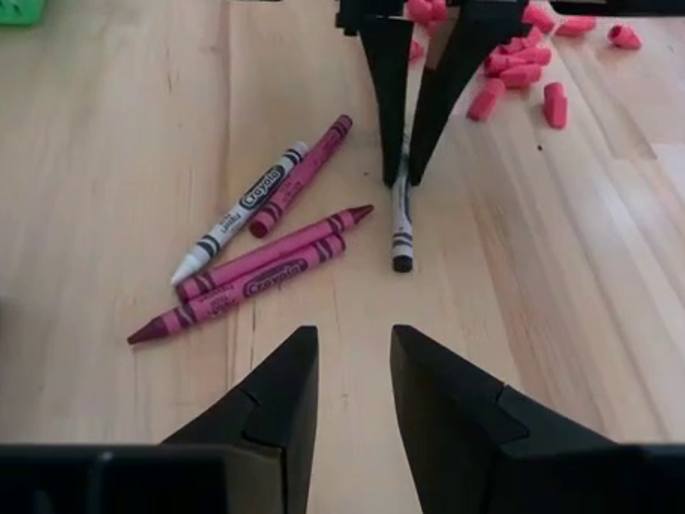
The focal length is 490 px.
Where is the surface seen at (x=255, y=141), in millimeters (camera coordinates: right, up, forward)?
(-43, 56, 235)

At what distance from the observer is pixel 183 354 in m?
0.172

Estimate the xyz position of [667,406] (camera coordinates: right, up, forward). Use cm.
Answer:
(12.5, -5.8, 19.2)

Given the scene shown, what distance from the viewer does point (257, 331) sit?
0.181m

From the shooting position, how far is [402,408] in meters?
0.098

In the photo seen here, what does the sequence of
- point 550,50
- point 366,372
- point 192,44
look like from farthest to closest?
point 550,50 → point 192,44 → point 366,372

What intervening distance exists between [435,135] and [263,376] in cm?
17.1

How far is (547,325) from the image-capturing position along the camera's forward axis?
204 mm

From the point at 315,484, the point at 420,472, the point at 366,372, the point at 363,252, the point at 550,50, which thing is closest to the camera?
the point at 420,472

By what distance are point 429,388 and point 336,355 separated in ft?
0.334

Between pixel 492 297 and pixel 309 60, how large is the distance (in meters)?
0.166

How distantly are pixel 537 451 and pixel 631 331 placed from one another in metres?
0.181

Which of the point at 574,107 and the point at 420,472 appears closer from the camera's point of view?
the point at 420,472

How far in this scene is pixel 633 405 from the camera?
191 millimetres

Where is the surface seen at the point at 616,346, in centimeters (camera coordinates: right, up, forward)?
(11.2, -3.7, 20.4)

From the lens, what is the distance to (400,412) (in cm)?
10.0

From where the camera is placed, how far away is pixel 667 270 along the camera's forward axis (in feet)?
0.756

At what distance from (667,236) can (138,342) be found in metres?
0.245

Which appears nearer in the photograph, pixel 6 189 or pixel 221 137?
pixel 6 189

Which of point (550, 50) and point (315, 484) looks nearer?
point (315, 484)

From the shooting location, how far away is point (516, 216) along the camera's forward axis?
234 mm

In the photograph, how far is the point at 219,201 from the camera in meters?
0.212

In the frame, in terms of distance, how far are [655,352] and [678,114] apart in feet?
0.555
